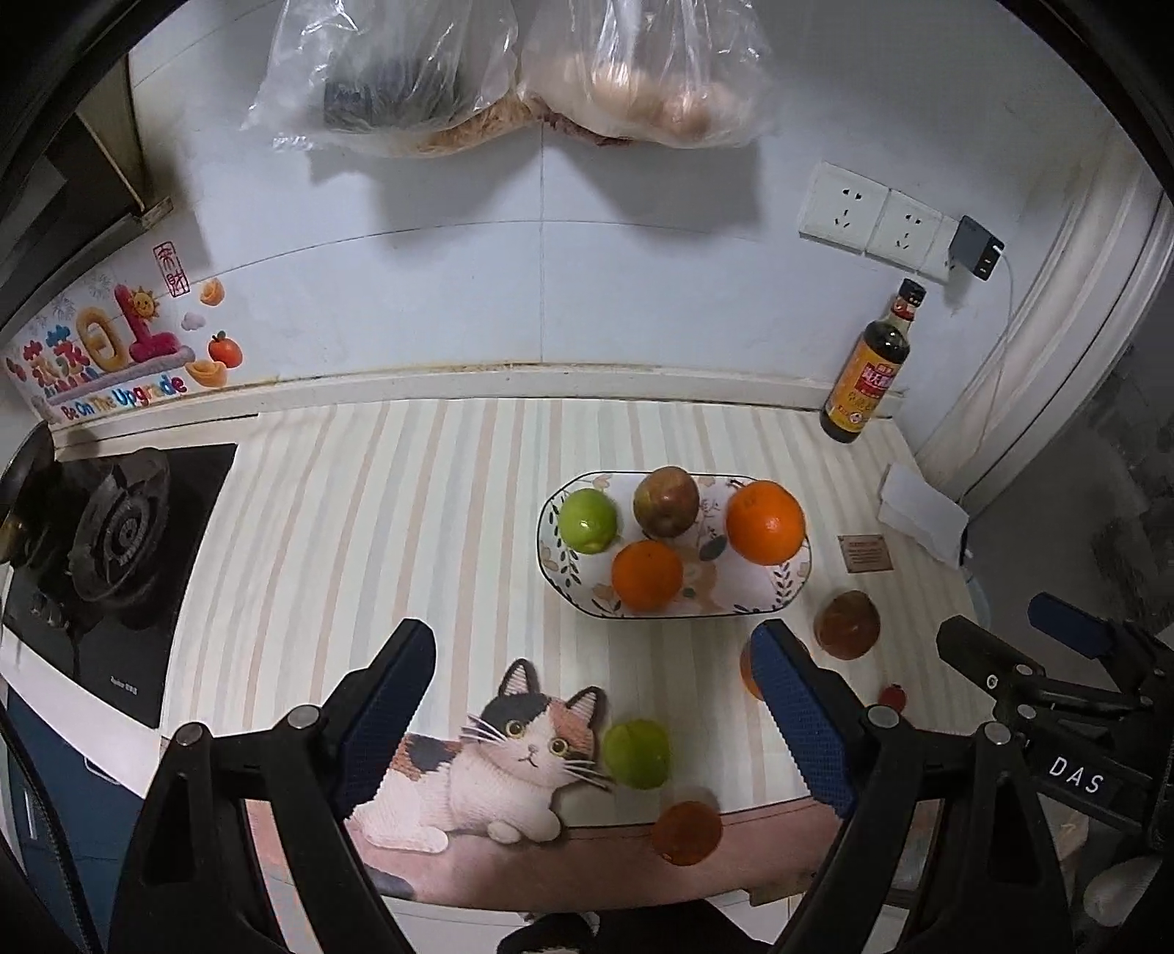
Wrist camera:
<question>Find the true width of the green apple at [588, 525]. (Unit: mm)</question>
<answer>54</answer>
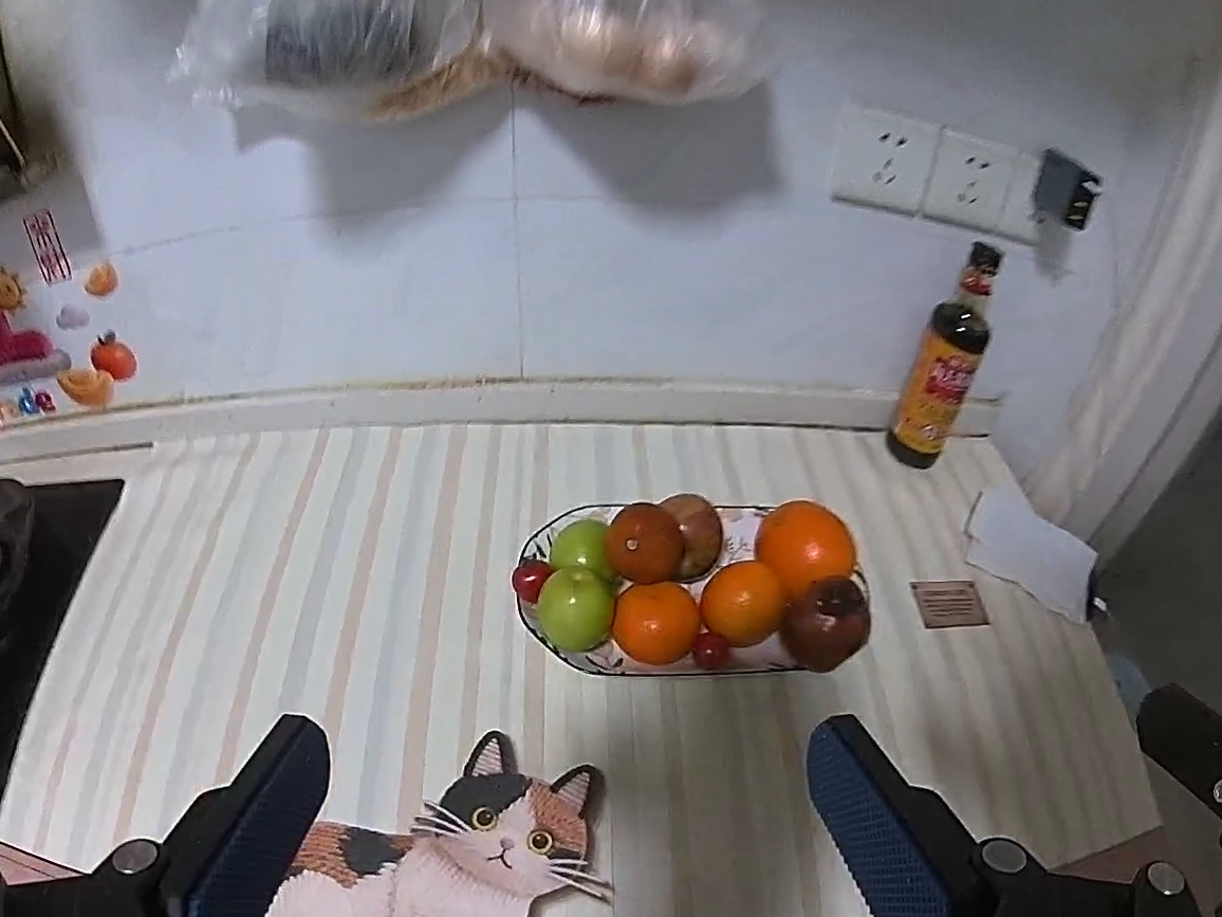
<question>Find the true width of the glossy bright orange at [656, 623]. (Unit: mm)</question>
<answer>60</answer>
